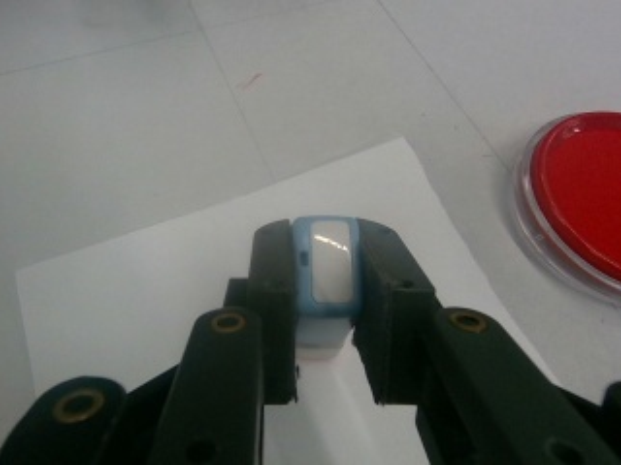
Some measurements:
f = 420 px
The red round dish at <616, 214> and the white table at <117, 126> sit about 191 mm from each other.
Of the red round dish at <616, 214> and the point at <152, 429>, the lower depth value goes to the point at <152, 429>.
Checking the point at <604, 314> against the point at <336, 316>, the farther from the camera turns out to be the point at <604, 314>.
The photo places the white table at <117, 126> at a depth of 166 mm.
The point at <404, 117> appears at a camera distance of 184 mm.
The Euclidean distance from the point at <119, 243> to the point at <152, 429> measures 96 mm.
